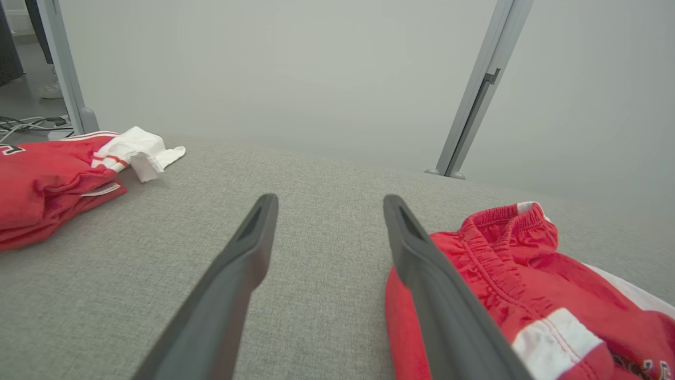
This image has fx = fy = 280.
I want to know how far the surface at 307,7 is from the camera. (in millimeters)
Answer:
approximately 572 millimeters
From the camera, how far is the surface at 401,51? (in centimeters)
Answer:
approximately 59.4 centimeters
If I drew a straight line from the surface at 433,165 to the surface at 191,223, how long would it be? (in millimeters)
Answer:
approximately 618 millimeters
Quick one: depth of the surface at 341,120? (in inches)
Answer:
approximately 27.3 inches
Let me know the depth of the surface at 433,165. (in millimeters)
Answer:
approximately 729 millimeters
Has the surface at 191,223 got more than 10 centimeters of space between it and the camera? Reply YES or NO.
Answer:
YES
